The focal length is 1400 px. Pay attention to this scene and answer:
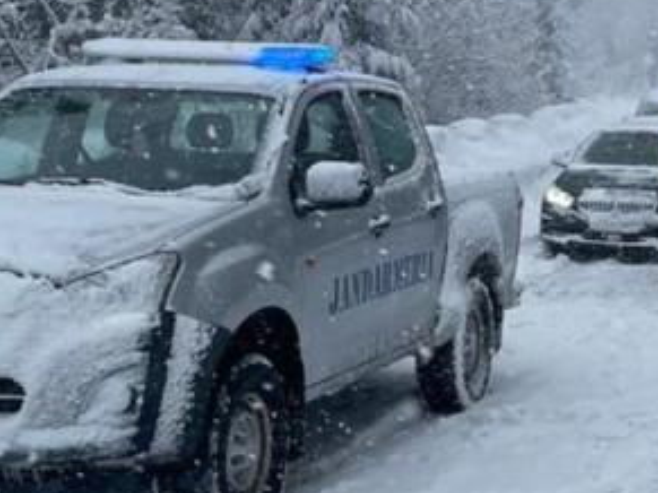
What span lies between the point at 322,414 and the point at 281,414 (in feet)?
7.41

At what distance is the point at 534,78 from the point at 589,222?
1681 inches

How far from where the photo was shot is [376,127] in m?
7.71

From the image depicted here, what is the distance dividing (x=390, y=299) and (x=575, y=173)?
8166 millimetres

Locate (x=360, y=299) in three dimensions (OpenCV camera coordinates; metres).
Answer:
(0.16, 0.26, 6.96)

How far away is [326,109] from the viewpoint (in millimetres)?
7215

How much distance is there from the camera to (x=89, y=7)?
24.1m

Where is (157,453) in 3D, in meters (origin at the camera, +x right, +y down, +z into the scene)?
(-0.62, 0.76, 5.32)

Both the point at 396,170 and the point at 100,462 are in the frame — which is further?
the point at 396,170

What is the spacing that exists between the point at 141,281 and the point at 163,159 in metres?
1.31

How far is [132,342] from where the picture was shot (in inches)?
207

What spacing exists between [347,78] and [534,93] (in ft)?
163

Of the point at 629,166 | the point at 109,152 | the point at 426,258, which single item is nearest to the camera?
the point at 109,152

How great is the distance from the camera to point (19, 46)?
23.3 meters

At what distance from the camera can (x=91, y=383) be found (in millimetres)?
5198

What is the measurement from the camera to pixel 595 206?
14.6 m

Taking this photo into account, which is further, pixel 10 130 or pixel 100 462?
pixel 10 130

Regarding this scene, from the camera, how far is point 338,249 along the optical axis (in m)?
6.71

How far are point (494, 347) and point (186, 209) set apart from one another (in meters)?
3.50

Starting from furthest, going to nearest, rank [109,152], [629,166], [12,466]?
1. [629,166]
2. [109,152]
3. [12,466]

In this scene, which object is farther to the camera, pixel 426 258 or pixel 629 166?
pixel 629 166

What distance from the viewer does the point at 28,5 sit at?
2393 centimetres

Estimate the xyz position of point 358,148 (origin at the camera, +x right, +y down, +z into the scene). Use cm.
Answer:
(16, -51, 731)
